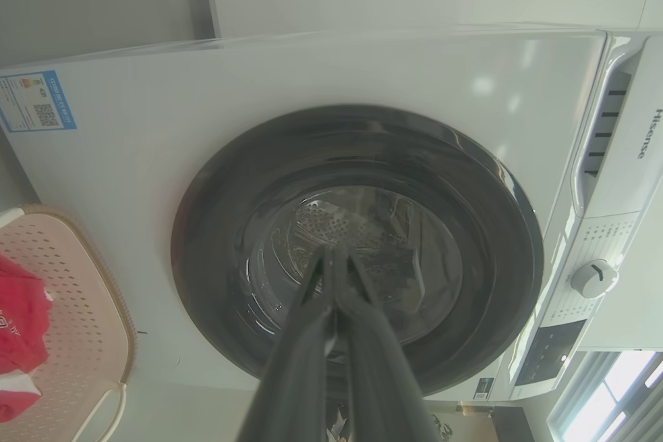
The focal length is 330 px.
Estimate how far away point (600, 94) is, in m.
0.334
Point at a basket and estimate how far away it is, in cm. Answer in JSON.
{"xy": [30, 232], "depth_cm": 38.2}
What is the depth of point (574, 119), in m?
0.347
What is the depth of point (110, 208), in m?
0.448
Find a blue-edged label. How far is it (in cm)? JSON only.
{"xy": [30, 100], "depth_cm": 37.9}
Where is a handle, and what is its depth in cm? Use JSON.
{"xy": [113, 385], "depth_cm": 46.1}
